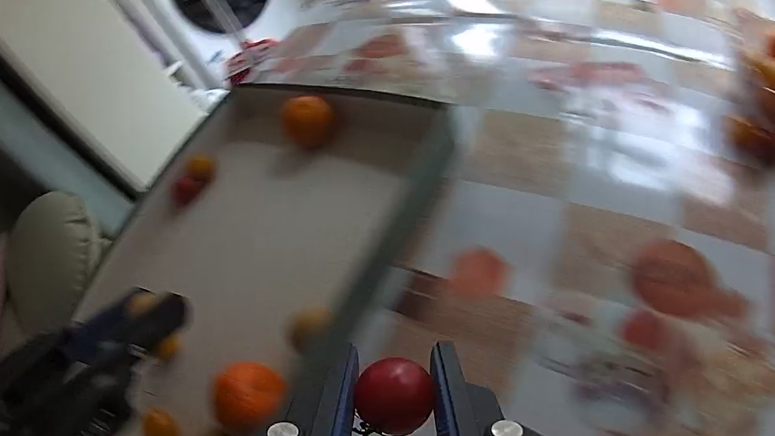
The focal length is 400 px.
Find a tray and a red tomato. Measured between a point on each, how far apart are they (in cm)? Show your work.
Tray: pixel (287, 231), depth ≈ 24.8 cm
Red tomato: pixel (396, 388), depth ≈ 10.2 cm
Gap across the image ≈ 8.3 cm
Depth gap = 24.8 − 10.2 = 14.6 cm
Straight-line distance = √(gap across the image² + depth gap²) = √(8.3² + 14.6²) = 16.8 cm
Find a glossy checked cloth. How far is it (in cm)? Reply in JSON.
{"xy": [644, 291], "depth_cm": 16.8}
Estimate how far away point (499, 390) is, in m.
0.170
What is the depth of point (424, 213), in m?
0.225
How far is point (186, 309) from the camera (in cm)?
17.4
